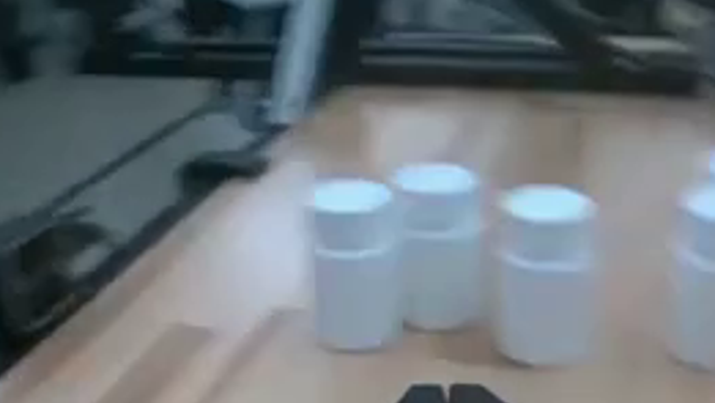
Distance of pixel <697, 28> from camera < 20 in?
no
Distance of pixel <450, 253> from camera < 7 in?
no
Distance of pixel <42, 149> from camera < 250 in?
yes
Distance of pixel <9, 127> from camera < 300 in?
yes
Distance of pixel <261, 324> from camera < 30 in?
yes
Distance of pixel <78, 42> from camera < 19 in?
no
